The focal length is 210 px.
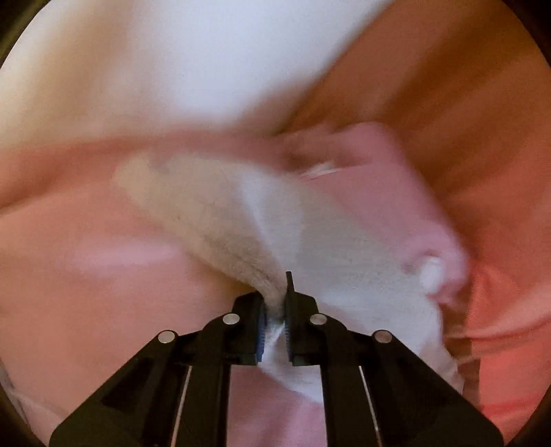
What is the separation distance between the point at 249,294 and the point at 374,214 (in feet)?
0.331

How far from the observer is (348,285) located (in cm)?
12.7

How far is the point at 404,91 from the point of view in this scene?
14.5 centimetres

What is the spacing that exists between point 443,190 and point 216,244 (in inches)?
7.71

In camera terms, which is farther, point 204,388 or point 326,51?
point 326,51

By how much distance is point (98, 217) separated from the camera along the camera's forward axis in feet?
0.343

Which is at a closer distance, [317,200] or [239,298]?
[239,298]

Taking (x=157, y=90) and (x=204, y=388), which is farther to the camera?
(x=157, y=90)

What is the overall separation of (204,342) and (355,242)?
0.110 metres

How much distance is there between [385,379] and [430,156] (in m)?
0.189

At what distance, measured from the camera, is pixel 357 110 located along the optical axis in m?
0.169

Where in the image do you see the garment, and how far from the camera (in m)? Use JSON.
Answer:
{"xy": [240, 233], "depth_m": 0.116}

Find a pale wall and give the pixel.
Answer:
[207, 52]

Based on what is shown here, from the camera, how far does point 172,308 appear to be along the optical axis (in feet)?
0.348

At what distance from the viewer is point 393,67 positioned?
5.22 inches

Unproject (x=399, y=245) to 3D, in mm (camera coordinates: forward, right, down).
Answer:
(140, 91, 11)

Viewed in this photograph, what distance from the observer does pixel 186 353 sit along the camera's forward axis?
0.212 ft

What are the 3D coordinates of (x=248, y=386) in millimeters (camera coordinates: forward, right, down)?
(103, -16, 94)

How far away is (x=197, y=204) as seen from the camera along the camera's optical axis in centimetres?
11.8
